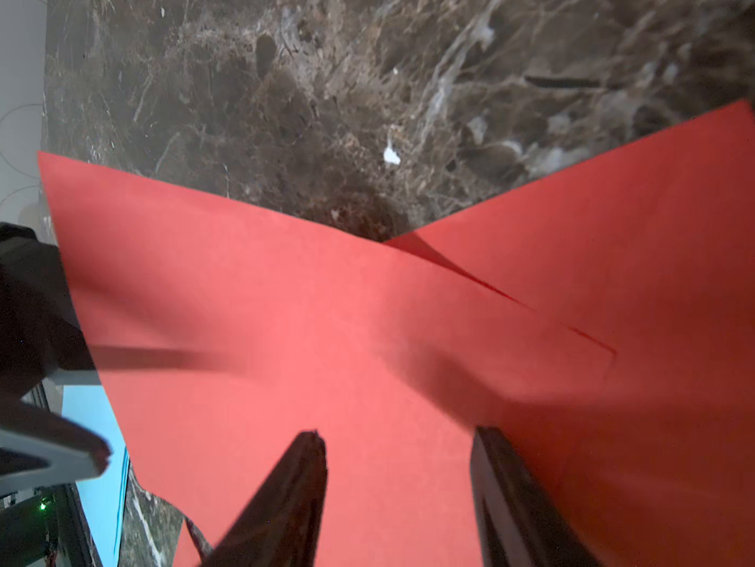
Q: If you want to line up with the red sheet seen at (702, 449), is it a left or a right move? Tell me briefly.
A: From what I can see, right.
